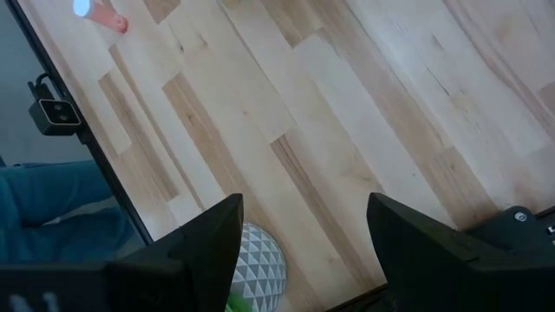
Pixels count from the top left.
**Question:** how far is the patterned pot @ column 256, row 259 off the gripper centerline, left or right? A rough figure will do. Answer in a sentence.
**Answer:** The side-to-side move that centers the gripper on the patterned pot @ column 256, row 259 is 37 mm to the left.

**Question:** How much reach is still needed along the approach axis to get level with the patterned pot @ column 256, row 259? A rough figure will do. Answer in a sentence.
**Answer:** In the gripper's forward direction, the gap from the tips to the patterned pot @ column 256, row 259 measures 142 mm.

**Question:** My hand camera: how far up or down to the patterned pot @ column 256, row 259 from my aim? A rough figure will do. Answer in a sentence.
**Answer:** The up/down move of the end effector in its own frame that lines it up with the patterned pot @ column 256, row 259 is 147 mm down.

